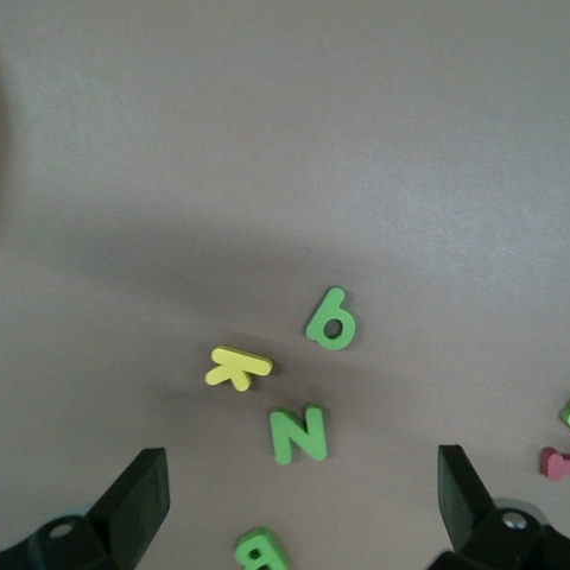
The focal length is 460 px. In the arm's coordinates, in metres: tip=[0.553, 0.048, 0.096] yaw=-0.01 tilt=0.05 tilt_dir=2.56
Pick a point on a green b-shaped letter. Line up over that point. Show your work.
Green b-shaped letter: pixel (258, 551)
Spot straight below the gripper: (321, 375)
Error right in the image ≈ -0.039 m
Error up in the image ≈ -0.108 m
Image right, in the arm's axes = (cos(yaw), sin(yaw)) = (cos(-0.01), sin(-0.01)) = (1.000, -0.010)
Image up, in the arm's axes = (-sin(yaw), cos(yaw)) = (0.010, 1.000)
Move = error right * image right + error up * image up = -0.039 * (1.000, -0.010) + (-0.108) * (0.010, 1.000) = (-0.040, -0.108) m
New position = tip + move = (0.553, 0.048) + (-0.040, -0.108) = (0.513, -0.060) m
Length of the move = sqrt((-0.040)^2 + (-0.108)^2) = 0.115 m
Lined up before moving (within 0.02 m)? 0.115 >= 0.02, so no
